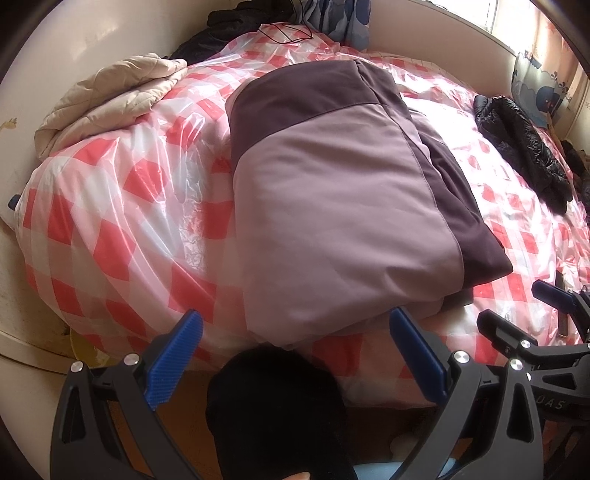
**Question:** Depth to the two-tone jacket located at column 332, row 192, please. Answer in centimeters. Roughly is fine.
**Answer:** about 18 centimetres

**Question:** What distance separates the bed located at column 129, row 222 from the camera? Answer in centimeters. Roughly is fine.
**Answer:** about 21 centimetres

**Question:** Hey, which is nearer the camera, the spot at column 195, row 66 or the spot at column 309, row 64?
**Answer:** the spot at column 309, row 64

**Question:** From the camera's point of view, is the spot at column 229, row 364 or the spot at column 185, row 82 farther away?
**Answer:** the spot at column 185, row 82

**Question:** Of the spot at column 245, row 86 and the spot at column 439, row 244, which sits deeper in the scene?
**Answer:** the spot at column 245, row 86

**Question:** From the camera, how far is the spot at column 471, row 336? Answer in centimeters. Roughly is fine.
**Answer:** about 21 centimetres

